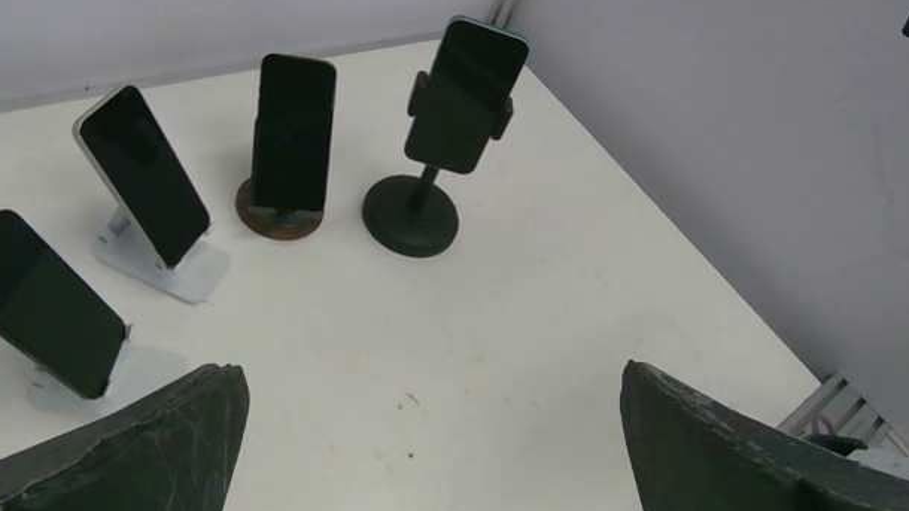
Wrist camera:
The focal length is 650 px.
The off-center distance of the dark phone at pixel x=14, y=285 from the gripper centerline is 267 mm to the left.
The fingertips would draw level with the dark phone at pixel x=14, y=285 after a forward move of 176 mm.
